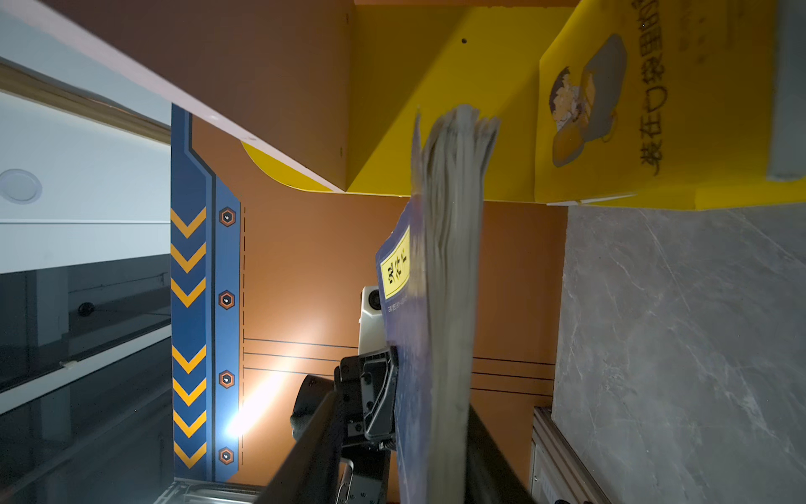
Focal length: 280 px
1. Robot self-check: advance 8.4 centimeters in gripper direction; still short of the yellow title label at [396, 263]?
Yes
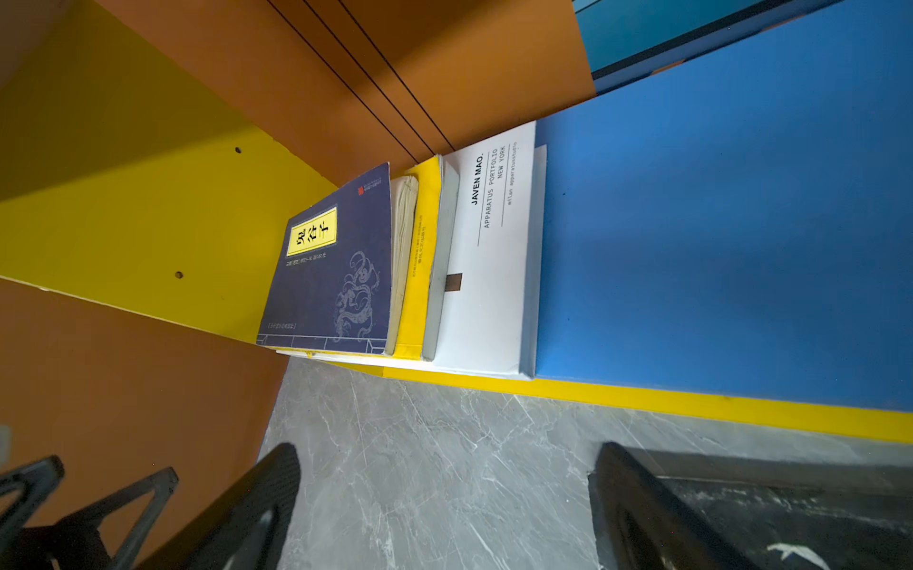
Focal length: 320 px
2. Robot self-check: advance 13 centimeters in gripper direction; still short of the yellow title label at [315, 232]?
Yes
